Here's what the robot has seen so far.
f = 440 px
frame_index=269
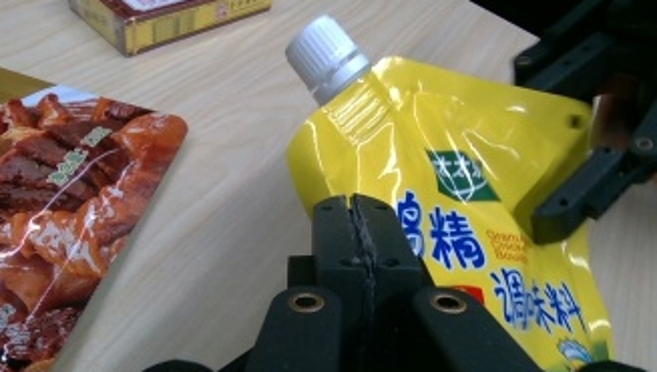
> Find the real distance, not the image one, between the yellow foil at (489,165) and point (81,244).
Approximately 16.0 centimetres.
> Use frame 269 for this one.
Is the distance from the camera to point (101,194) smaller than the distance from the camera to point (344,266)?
No.
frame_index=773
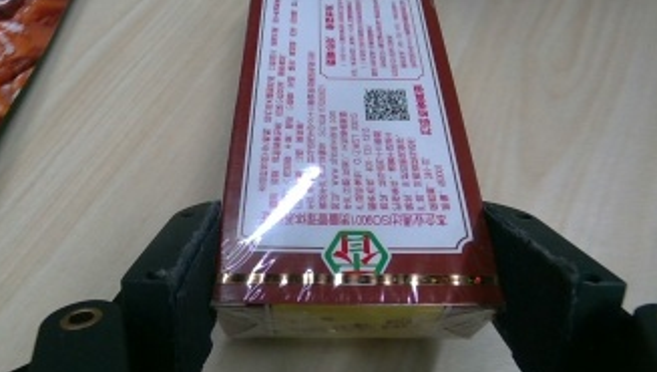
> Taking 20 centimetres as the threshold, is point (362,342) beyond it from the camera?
No.
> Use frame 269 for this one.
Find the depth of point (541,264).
Maybe 16.6 centimetres.
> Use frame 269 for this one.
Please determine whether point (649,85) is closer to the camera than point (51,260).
No.
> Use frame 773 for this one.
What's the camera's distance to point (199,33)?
16.6 centimetres from the camera.
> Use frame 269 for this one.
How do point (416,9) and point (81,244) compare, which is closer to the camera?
Point (81,244) is nearer the lens.
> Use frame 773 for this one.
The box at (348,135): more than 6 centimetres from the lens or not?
Yes.
